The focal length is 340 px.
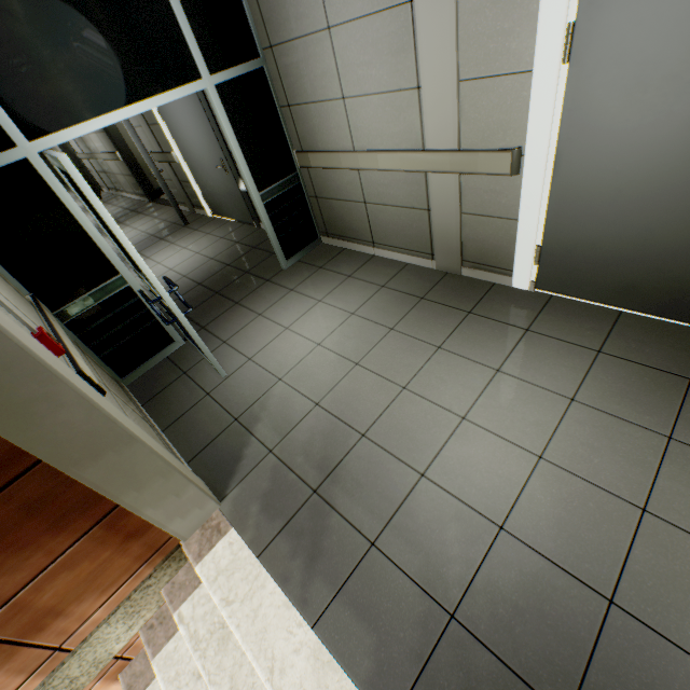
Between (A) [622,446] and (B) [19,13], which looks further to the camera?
(B) [19,13]

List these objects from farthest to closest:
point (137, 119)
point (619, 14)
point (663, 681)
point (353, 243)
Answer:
point (137, 119) > point (353, 243) > point (619, 14) > point (663, 681)

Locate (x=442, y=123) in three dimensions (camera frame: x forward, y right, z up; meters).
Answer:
(2.68, 0.76, 1.72)

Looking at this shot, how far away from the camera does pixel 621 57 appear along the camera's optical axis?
1.84 meters

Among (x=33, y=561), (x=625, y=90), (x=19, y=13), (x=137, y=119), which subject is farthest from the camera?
(x=137, y=119)

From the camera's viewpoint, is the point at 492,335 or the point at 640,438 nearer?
the point at 640,438

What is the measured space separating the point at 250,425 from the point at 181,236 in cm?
503

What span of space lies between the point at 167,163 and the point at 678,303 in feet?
25.4

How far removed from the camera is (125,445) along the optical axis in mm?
1738

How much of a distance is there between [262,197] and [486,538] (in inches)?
152

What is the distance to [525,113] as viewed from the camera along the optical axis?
2.30 metres

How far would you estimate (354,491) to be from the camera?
7.24 ft

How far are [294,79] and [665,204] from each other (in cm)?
326

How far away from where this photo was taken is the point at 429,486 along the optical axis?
2.11 meters

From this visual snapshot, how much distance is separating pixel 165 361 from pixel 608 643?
155 inches

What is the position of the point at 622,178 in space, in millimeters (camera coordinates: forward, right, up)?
(2164, 1741, 1045)

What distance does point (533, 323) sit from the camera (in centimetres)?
283

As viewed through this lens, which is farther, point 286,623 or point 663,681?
point 286,623

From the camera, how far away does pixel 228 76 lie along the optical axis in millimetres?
3273

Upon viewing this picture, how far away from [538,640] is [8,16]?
4.68 m

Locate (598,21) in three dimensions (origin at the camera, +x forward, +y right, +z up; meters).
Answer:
(1.82, 1.34, 1.70)

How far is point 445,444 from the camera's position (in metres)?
2.28

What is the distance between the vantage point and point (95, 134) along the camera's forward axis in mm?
8391
